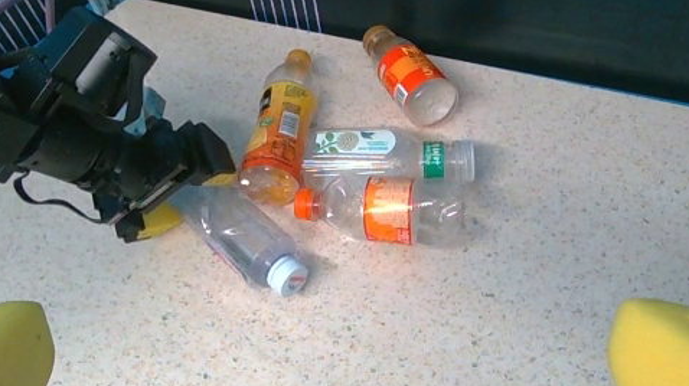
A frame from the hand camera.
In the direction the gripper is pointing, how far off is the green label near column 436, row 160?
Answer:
Something like 14.9 in.
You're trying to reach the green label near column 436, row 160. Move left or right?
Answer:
The answer is right.
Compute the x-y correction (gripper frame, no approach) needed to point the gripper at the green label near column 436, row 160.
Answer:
You'd move 4.1 in to the right and 7.5 in down.
